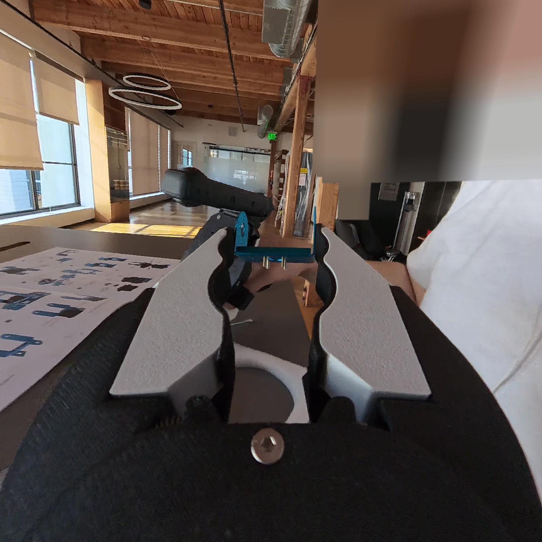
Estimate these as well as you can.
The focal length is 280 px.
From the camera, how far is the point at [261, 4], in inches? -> 117.0
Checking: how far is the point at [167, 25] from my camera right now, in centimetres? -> 389.7
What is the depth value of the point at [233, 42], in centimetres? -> 401.2
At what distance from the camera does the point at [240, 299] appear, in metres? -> 0.302
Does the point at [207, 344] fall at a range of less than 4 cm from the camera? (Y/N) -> N.
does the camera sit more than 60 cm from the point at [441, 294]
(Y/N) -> N.
